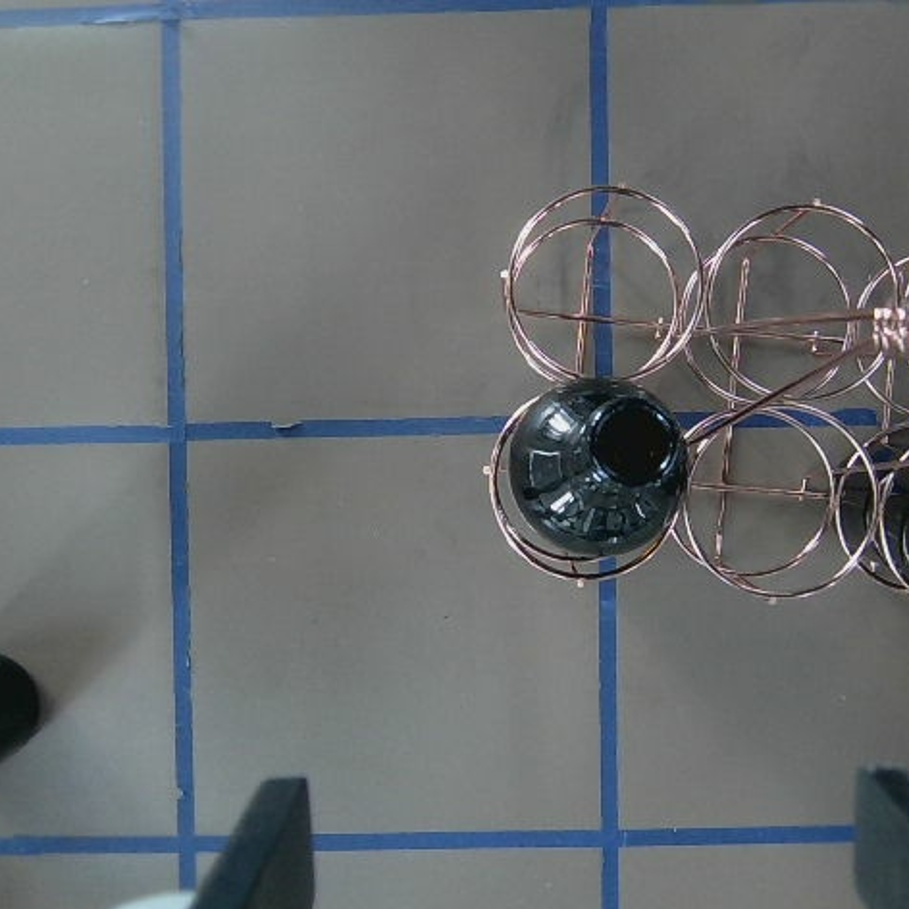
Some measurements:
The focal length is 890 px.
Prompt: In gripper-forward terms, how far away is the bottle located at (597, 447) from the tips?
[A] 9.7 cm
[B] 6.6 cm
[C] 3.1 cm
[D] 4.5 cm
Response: [A] 9.7 cm

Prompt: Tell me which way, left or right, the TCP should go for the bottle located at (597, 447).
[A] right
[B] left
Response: [A] right

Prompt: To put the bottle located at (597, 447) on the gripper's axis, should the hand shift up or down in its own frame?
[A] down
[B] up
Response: [B] up

